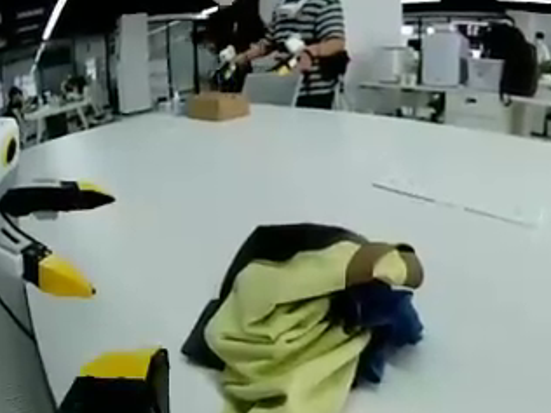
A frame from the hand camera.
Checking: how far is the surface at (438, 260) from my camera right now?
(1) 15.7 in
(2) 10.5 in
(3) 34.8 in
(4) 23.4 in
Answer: 1
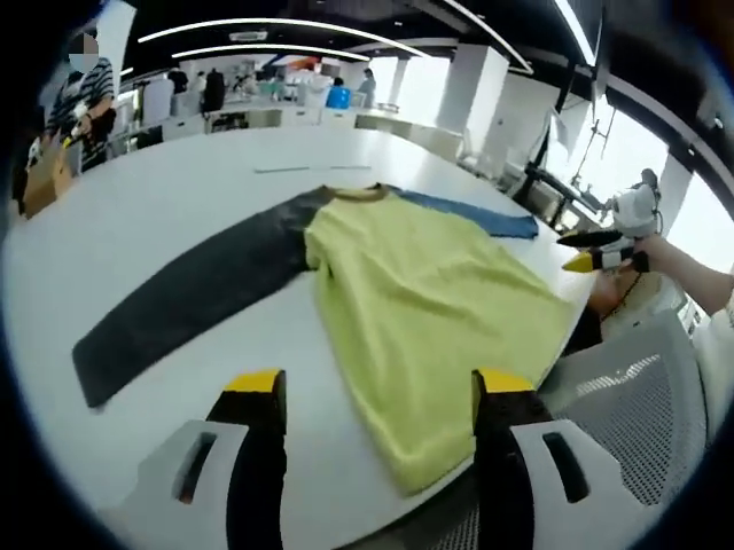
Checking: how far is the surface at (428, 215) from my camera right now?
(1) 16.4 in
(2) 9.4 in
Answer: 1
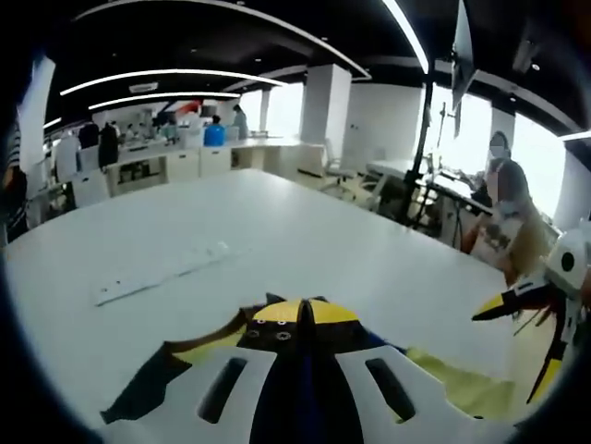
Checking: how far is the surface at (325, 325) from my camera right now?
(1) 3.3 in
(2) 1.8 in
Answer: 1
